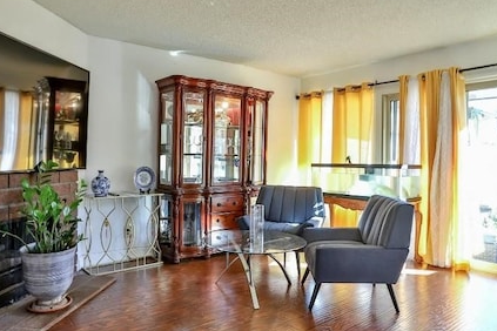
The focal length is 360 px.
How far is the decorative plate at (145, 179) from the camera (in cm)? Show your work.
Opposite edges: (144, 166), (144, 193)
Physical span ≈ 30.1 cm
Span in the image = 193 - 166 = 27 px
Depth = focal length × physical span / span in the image = 360 × 30.1 / 27 = 401.3 cm
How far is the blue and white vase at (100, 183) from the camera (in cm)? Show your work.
Opposite edges: (100, 169), (100, 197)
Physical span ≈ 27.1 cm
Span in the image = 197 - 169 = 28 px
Depth = focal length × physical span / span in the image = 360 × 27.1 / 28 = 348.4 cm
